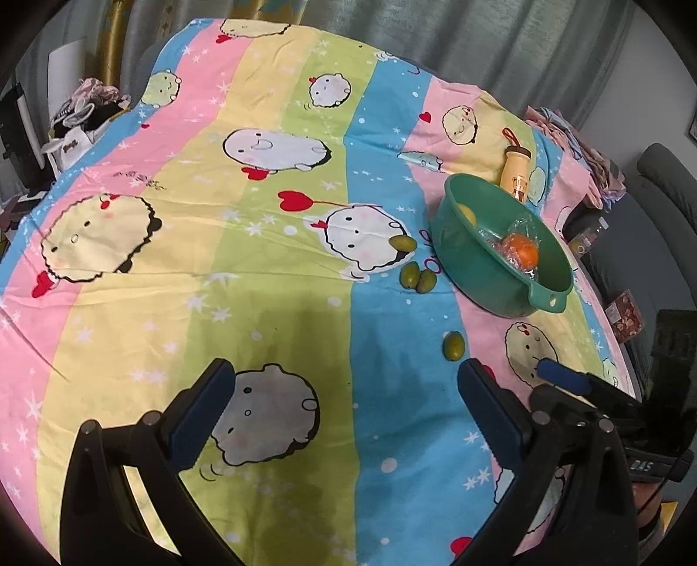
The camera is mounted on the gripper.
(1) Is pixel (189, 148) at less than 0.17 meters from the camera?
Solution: no
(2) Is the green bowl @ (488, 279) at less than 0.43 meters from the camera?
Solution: yes
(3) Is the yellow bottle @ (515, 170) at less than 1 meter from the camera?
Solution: yes
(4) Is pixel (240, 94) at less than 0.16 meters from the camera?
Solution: no
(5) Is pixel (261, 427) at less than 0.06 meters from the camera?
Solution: no
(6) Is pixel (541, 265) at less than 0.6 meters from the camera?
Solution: yes
